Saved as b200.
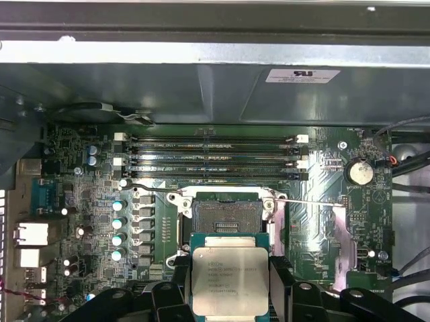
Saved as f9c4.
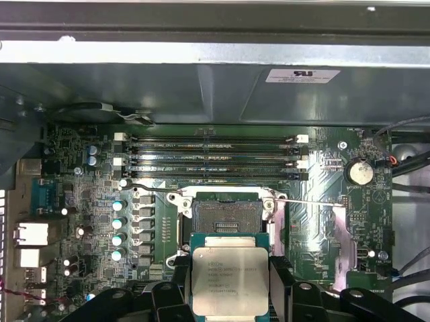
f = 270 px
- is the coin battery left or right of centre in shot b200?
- right
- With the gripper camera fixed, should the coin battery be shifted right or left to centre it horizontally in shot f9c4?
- left
